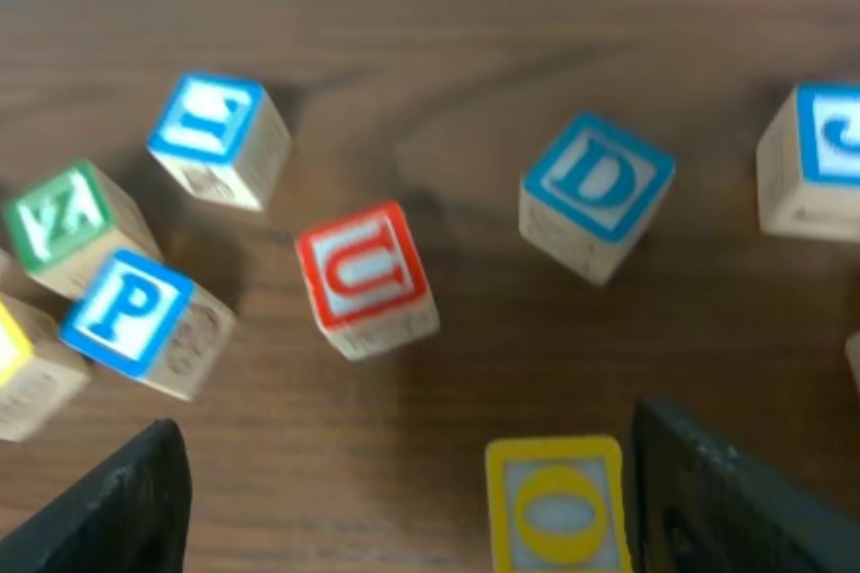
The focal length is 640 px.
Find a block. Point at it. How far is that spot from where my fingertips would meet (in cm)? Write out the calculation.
Where the fingertips would meet: pixel (389, 468), depth: about 9.5 cm
Block: pixel (843, 157), depth: about 15.8 cm
Forward = object depth - fingertip depth = 15.8 - 9.5 = 6.3 cm
Right of the fingertips: about 11.3 cm
Down from the fingertips: about -5.4 cm
Total distance = sqrt(forward^2 + right^2 + down^2) = sqrt(6.3^2 + 11.3^2 + (-5.4)^2) = 14.0 cm
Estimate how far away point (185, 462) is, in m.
0.09
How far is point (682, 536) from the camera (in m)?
0.08
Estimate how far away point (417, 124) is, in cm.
21.9
